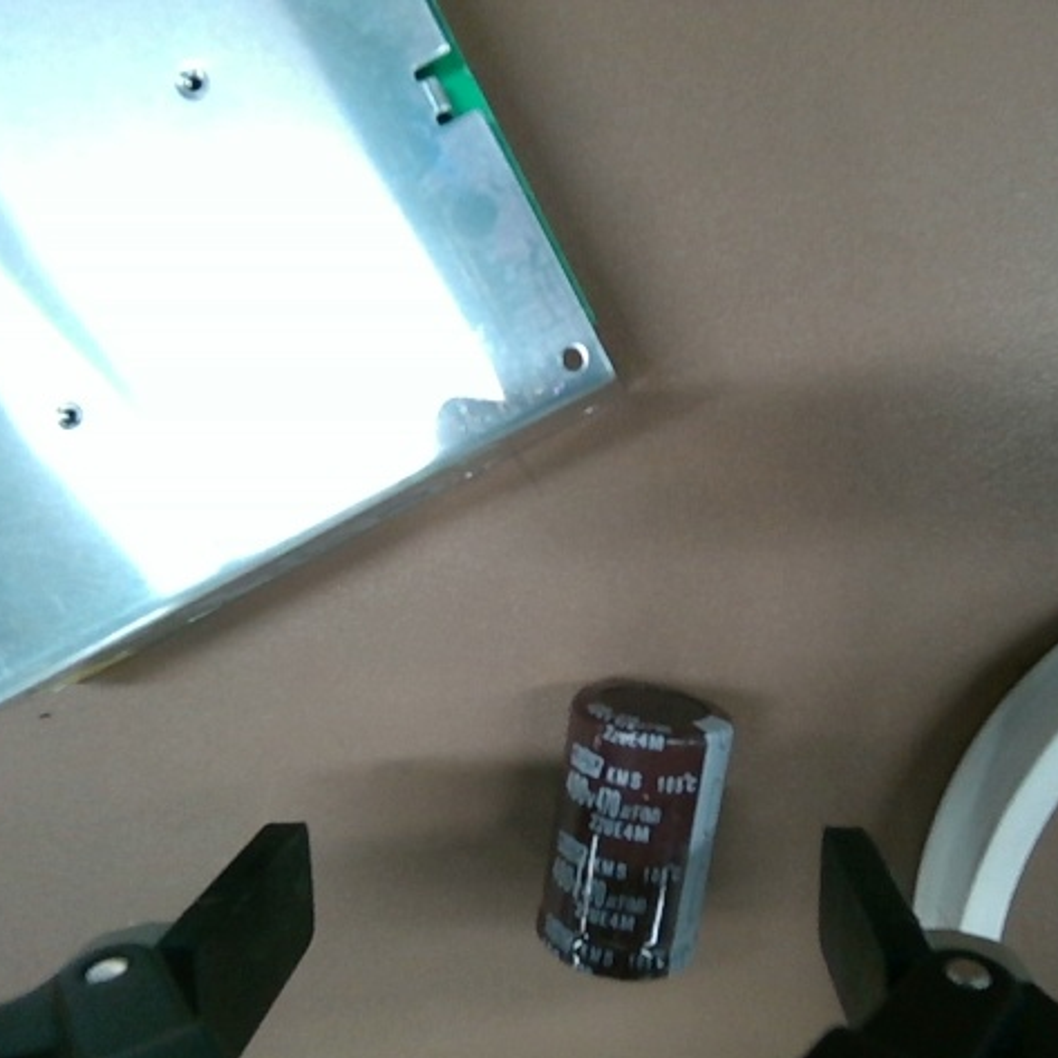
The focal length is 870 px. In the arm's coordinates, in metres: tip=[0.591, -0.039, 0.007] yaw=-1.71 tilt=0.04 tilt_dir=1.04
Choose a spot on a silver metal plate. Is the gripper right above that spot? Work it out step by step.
Silver metal plate: pixel (166, 336)
Going straight down, the gripper lands at: (565, 874)
Error right in the image ≈ -0.055 m
Error up in the image ≈ 0.097 m
Image right, in the arm's axes = (cos(yaw), sin(yaw)) = (cos(-1.71), sin(-1.71)) = (-0.139, -0.990)
Image up, in the arm's axes = (-sin(yaw), cos(yaw)) = (0.990, -0.139)
Move = error right * image right + error up * image up = -0.055 * (-0.139, -0.990) + 0.097 * (0.990, -0.139) = (0.104, 0.041) m
Goal = tip + move = (0.591, -0.039) + (0.104, 0.041) = (0.695, 0.002) m
Distance to move = sqrt(0.104^2 + 0.041^2) = 0.112 m
Lined up (within 0.02 m)? 0.112 >= 0.02, so no
